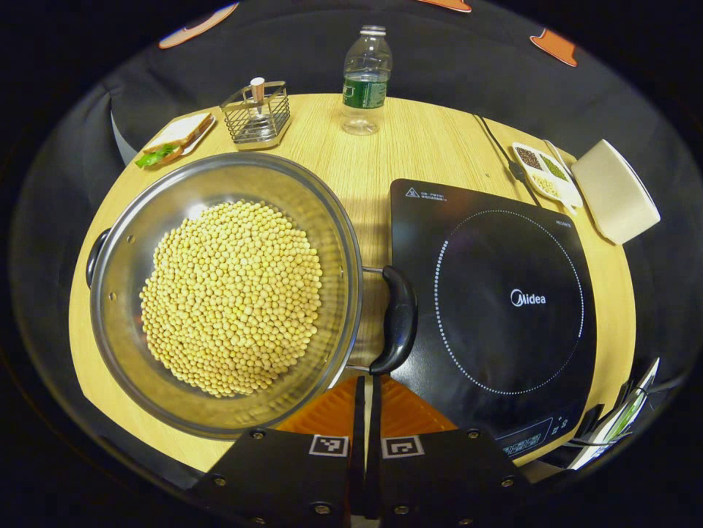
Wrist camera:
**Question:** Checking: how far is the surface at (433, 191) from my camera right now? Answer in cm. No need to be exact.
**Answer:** roughly 20 cm

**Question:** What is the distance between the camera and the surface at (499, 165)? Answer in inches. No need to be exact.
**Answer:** roughly 12 in

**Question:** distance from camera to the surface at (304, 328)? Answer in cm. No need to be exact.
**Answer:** roughly 19 cm

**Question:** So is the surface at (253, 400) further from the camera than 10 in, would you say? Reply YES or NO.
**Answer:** NO

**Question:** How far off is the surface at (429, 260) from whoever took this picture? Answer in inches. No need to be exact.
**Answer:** roughly 7 in

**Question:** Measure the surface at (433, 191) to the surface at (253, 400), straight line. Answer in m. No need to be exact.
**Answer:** roughly 0.26 m

